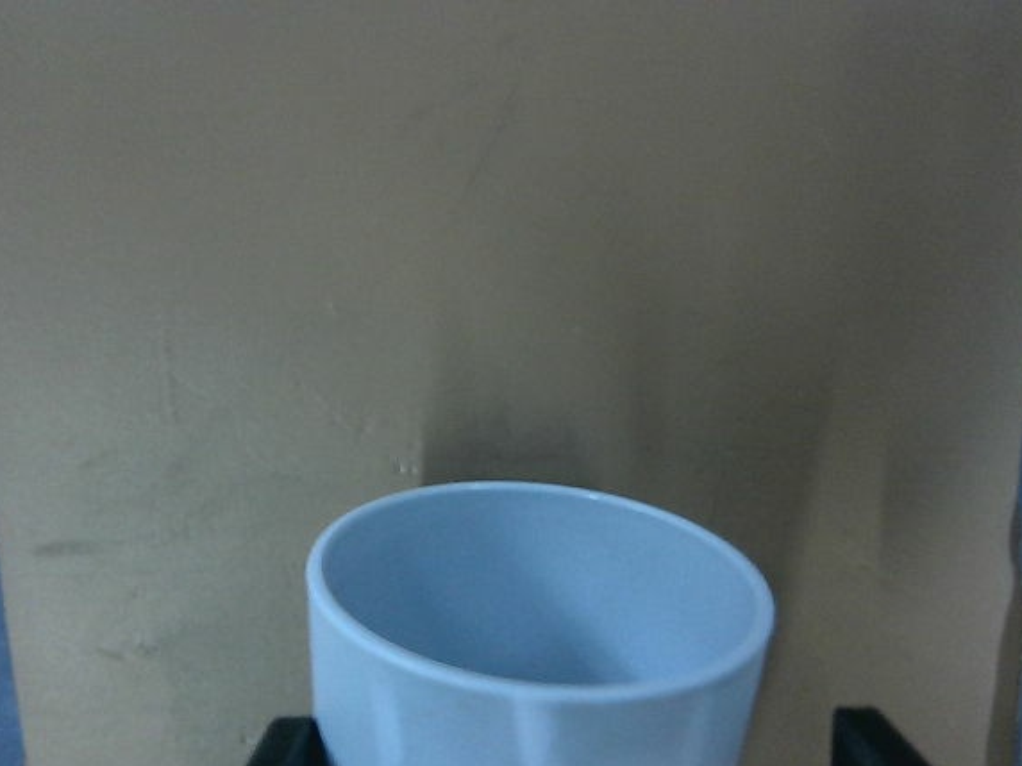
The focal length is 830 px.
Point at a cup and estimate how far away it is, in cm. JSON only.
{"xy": [536, 652], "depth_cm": 17.8}
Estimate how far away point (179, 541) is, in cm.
18.2
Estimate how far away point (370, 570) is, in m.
0.164
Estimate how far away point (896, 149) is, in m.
0.173
